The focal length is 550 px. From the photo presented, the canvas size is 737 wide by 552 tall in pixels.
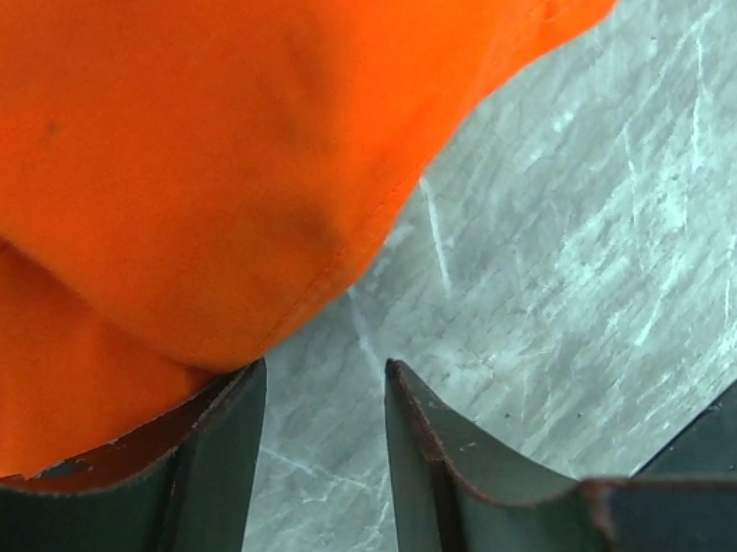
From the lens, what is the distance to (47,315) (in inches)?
4.29

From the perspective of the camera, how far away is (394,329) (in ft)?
0.551

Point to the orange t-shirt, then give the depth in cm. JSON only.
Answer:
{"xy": [178, 132], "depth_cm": 10.5}

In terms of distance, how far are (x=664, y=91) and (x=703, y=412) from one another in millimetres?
193

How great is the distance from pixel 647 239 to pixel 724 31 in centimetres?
6.9

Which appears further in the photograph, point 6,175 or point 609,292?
point 609,292

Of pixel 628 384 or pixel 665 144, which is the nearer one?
pixel 665 144

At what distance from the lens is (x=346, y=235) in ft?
0.425

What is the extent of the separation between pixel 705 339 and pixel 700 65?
0.437 ft

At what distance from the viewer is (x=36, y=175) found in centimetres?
9.7

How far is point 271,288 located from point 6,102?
0.202 ft

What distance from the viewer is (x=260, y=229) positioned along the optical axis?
11.8 centimetres

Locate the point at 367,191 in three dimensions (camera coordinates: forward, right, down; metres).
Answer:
(0.127, 0.000, -0.019)

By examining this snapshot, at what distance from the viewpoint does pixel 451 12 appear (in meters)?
0.117

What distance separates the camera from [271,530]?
180 mm

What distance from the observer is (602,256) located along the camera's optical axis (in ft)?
0.652

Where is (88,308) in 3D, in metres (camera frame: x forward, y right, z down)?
(0.112, -0.059, 0.007)

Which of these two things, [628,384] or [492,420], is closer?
[492,420]
